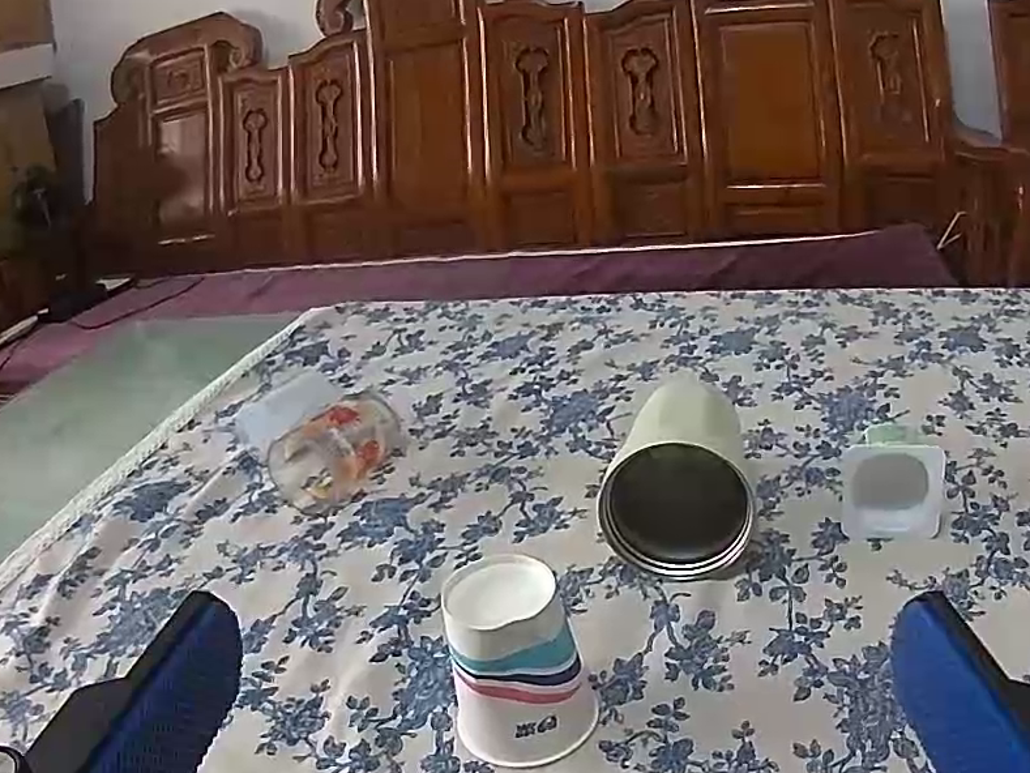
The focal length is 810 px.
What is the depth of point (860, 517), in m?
0.473
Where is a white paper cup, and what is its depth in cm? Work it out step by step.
Pixel: (522, 692)
Endpoints: (454, 668), (577, 653)
Apparent span = sqrt((577 - 454)**2 + (668 - 653)**2) = 124 px
Physical span ~ 5.6 cm
Distance from the camera = focal length * physical span / apparent span = 810 * 5.6 / 124 = 36.6 cm
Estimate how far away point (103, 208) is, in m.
1.958
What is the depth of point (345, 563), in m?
0.523
